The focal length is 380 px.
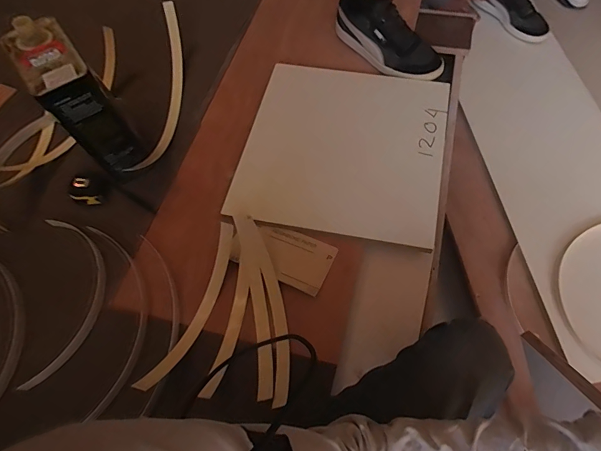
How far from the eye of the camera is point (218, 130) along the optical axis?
33.57 inches

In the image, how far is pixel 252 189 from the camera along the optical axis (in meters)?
0.688

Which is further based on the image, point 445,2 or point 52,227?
point 445,2

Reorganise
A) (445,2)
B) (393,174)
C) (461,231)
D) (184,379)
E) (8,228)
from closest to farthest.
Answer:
1. (184,379)
2. (393,174)
3. (8,228)
4. (461,231)
5. (445,2)

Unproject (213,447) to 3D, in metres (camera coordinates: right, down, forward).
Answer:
(-0.055, 0.144, 0.257)

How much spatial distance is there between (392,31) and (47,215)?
79.6 cm

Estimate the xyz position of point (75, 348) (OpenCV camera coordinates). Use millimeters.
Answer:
(-372, 206, 684)

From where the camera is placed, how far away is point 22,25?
64.9cm

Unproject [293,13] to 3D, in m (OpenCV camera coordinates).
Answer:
(-0.016, -0.530, 0.969)

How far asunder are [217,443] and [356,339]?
0.416m

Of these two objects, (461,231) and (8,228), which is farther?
(461,231)

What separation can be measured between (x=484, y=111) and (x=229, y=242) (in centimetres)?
74.2

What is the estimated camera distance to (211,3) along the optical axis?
103.7cm

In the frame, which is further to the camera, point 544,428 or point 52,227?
point 52,227

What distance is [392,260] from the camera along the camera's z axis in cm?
69.3

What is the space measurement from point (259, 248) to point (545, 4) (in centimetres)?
153.8

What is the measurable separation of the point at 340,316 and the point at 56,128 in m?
0.750

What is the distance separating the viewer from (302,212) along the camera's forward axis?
70.7 centimetres

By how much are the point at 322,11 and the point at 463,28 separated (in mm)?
359

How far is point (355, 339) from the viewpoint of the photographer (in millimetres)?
646

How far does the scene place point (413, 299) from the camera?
0.666 meters

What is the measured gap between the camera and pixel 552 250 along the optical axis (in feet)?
2.712

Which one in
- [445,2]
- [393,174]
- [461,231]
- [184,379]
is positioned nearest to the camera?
[184,379]
